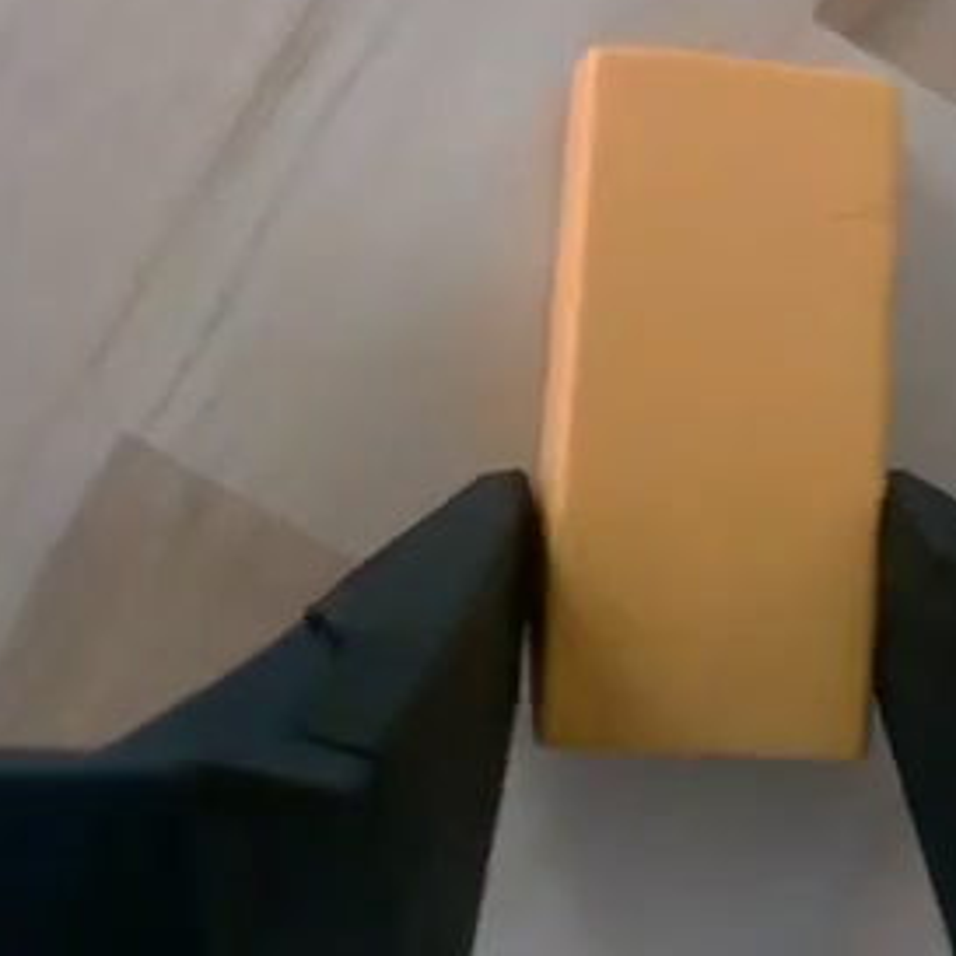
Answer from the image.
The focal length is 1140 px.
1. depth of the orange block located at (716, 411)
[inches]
Maybe 4 in.
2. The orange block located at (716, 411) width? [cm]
About 3 cm across.
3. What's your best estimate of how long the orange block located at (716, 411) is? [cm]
6 cm.
